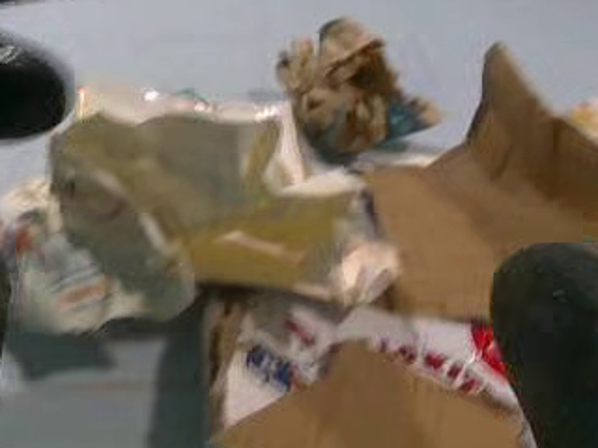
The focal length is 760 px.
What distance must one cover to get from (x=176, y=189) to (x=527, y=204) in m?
0.146

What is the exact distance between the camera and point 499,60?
306 millimetres

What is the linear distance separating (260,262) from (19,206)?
0.075m

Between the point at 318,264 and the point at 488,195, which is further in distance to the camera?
the point at 488,195

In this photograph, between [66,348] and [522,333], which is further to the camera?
[66,348]

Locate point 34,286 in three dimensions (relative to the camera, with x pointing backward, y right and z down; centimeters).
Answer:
(-20.3, -7.3, 1.7)

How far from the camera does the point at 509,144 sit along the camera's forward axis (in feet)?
1.007

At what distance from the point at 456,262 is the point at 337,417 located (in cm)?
9.1

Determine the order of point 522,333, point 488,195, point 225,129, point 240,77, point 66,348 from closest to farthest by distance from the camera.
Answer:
point 522,333 < point 225,129 < point 66,348 < point 488,195 < point 240,77

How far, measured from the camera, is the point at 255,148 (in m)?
0.192

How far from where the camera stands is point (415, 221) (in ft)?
0.951

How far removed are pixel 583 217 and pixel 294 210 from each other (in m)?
0.116

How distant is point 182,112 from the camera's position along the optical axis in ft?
0.632

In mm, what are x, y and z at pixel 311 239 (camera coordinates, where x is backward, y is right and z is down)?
(-201, 3, 4)

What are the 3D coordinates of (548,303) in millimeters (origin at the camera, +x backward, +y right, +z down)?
(-91, 28, 9)

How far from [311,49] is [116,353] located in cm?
21.7

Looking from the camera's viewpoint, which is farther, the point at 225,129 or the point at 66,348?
the point at 66,348

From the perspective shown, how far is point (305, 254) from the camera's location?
206mm

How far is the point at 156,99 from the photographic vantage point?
19.8cm

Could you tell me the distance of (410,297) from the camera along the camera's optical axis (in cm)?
26.1

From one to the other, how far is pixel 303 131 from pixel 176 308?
193 millimetres

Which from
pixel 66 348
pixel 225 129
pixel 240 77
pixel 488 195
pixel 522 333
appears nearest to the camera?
pixel 522 333

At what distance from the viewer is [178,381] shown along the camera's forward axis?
232 millimetres
